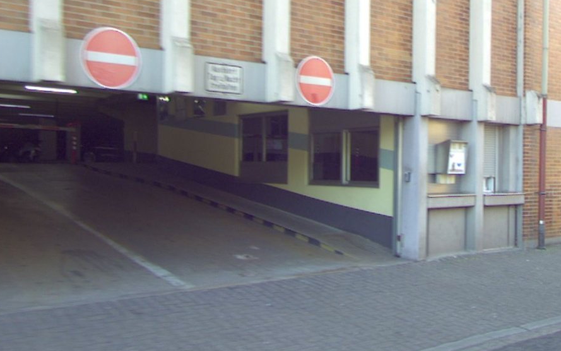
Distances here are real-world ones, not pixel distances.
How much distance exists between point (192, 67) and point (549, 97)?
692 cm

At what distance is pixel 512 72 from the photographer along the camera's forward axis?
34.2 ft

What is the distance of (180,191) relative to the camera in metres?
14.0

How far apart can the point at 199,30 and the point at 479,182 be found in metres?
5.15

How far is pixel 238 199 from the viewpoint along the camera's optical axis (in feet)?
42.3

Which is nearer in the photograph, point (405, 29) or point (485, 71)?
point (405, 29)

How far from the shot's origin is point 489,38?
378 inches

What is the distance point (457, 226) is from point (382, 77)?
107 inches

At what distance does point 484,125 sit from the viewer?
9767 millimetres

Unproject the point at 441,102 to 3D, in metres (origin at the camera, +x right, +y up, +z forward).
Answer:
(2.33, 1.01, 8.88)

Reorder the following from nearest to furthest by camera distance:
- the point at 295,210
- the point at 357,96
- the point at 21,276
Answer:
1. the point at 21,276
2. the point at 357,96
3. the point at 295,210

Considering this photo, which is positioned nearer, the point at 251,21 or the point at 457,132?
the point at 251,21

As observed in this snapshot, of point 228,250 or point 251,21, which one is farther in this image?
point 228,250

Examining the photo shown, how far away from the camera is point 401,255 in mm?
9259

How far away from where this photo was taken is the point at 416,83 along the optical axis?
896cm

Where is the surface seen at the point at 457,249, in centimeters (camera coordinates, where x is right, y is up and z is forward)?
(279, -111, 971)

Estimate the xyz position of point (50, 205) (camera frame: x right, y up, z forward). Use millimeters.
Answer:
(-4021, -499, 11375)

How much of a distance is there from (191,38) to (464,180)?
5.12 metres

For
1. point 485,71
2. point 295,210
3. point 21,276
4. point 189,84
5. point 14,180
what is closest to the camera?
point 189,84

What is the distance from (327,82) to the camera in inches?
316

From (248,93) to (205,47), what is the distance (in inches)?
28.3

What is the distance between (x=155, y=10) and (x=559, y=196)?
792cm

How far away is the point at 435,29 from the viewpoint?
889 cm
